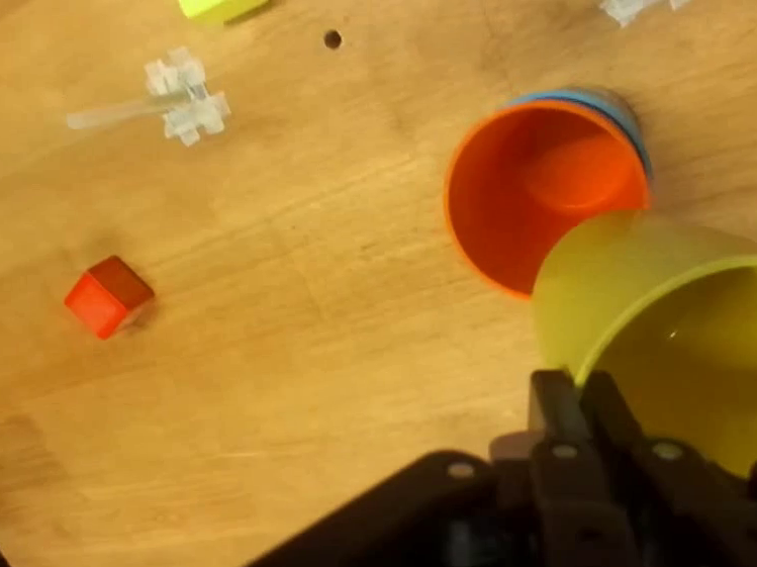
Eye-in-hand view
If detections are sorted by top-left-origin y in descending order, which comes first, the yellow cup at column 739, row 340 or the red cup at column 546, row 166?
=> The yellow cup.
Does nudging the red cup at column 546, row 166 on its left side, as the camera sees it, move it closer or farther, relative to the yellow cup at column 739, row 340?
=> Closer.
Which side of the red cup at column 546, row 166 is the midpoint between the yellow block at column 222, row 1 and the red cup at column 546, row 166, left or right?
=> Left.
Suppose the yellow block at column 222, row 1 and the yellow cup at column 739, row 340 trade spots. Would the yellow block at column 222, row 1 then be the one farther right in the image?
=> Yes.
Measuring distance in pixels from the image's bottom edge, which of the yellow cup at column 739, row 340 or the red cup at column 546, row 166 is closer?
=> The yellow cup.
